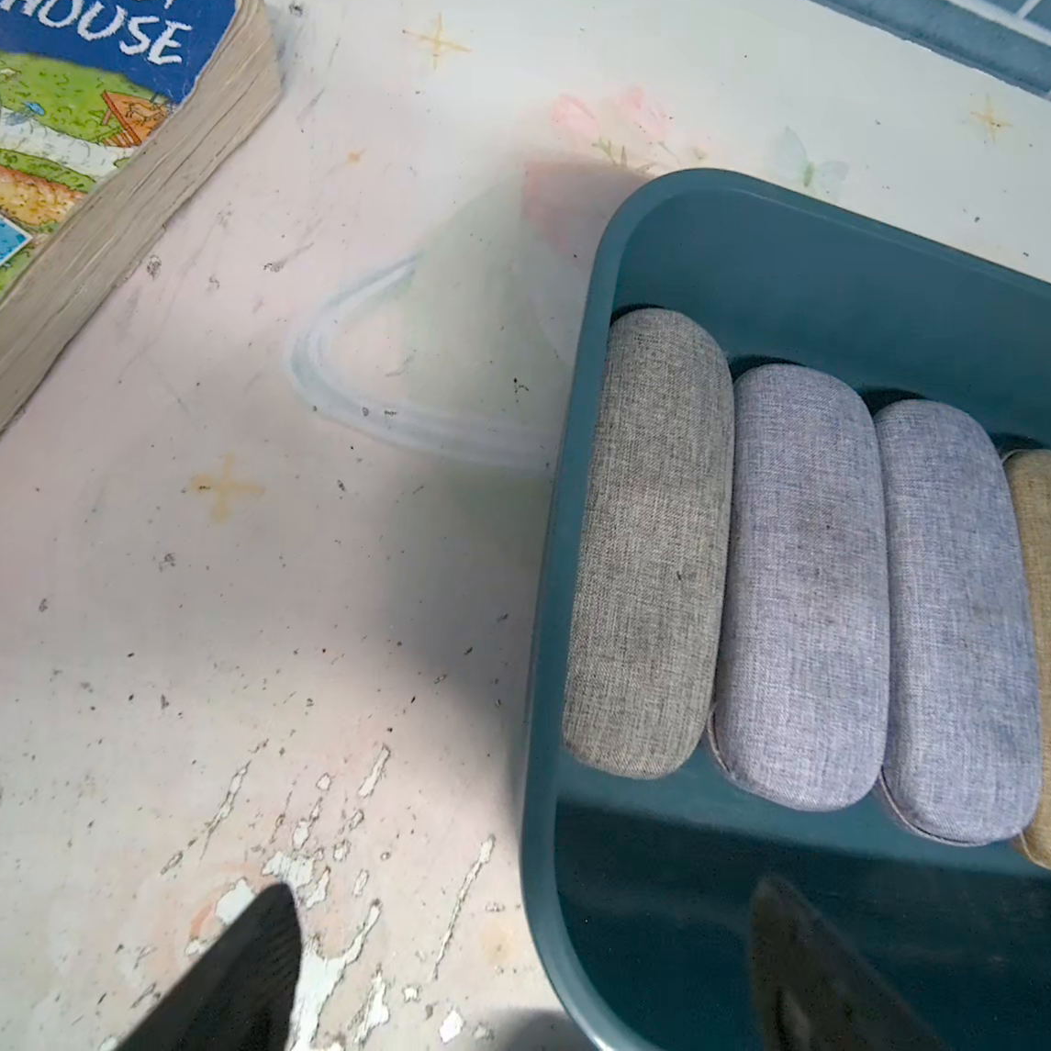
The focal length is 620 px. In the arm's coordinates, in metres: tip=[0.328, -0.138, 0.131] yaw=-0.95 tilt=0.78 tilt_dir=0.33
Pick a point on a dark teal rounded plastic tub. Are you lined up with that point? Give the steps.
Dark teal rounded plastic tub: at (548, 617)
Where the gripper would land if it went straight down: (431, 789)
Gap right in the picture ≈ 0.018 m
Gap up in the picture ≈ 0.045 m
Picture right, in the arm's axes = (cos(yaw), sin(yaw)) = (cos(-0.95), sin(-0.95)) = (0.582, -0.813)
Picture up, in the arm's axes = (-sin(yaw), cos(yaw)) = (0.813, 0.582)
Move = gap right × picture right + gap up × picture up = 0.018 × (0.582, -0.813) + 0.045 × (0.813, 0.582) = (0.047, 0.012) m
Goal = tip + move = (0.328, -0.138) + (0.047, 0.012) = (0.375, -0.126) m
Length of the move = √(0.047² + 0.012²) = 0.049 m
Lined up (within 0.02 m)? 0.049 ≥ 0.02, so no
